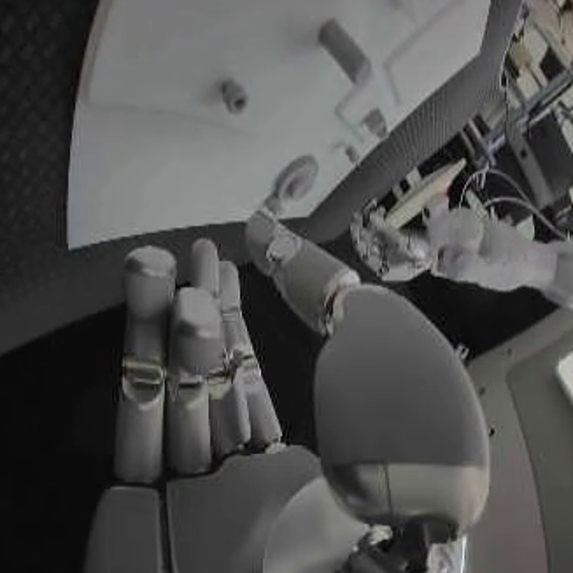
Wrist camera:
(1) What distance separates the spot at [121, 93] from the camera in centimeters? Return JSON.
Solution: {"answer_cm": 9.1}
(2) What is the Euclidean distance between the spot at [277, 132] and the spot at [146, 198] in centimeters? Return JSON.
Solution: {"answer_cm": 12.2}
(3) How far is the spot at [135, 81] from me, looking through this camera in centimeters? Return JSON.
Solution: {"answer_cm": 9.1}
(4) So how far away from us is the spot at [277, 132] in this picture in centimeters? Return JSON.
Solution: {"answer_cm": 20.0}
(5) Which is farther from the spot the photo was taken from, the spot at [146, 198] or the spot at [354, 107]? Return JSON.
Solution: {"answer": "spot at [354, 107]"}
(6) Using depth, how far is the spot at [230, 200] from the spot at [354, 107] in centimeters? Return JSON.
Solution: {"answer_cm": 15.7}
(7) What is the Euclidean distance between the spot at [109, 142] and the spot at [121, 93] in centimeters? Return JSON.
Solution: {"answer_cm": 2.7}
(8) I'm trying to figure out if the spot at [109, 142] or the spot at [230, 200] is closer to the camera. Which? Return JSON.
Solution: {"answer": "spot at [109, 142]"}
